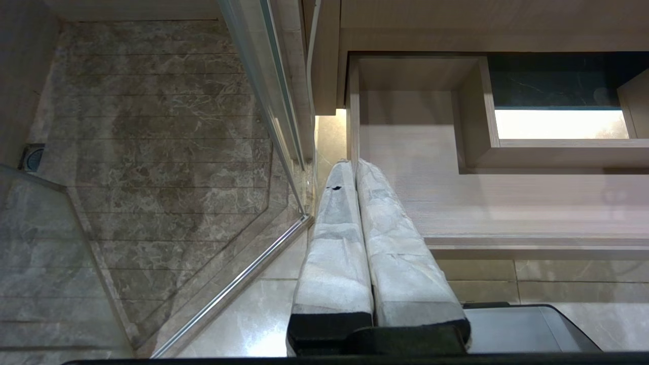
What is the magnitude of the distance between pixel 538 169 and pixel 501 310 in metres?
0.319

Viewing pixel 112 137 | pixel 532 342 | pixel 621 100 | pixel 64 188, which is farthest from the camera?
pixel 112 137

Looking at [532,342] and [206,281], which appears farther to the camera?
[206,281]

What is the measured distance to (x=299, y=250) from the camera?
0.890m

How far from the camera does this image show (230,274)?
0.837 metres

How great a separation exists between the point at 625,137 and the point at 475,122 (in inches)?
15.81

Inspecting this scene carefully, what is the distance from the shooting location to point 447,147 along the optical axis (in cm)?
72.9

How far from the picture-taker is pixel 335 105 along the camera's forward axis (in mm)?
762

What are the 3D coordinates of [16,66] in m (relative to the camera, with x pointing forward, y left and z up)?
(0.934, 0.875, 0.340)

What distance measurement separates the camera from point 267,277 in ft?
2.834

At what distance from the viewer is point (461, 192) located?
2.328 ft

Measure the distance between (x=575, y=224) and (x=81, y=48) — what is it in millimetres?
1459

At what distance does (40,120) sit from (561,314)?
1419mm

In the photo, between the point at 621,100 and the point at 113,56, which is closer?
the point at 621,100

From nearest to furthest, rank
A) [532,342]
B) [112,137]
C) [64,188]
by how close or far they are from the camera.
[532,342]
[64,188]
[112,137]

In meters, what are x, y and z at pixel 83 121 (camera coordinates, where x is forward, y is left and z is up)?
(0.969, 0.715, 0.193)

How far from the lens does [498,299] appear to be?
2.848 feet

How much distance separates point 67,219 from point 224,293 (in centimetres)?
42.9

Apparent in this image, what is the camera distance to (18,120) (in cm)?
93.7

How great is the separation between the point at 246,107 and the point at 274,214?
1.130 feet

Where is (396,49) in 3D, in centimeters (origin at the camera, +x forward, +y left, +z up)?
(60.4, -13.2, 25.1)

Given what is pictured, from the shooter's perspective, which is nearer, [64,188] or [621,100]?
[621,100]

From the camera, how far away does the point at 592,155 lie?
66.5cm
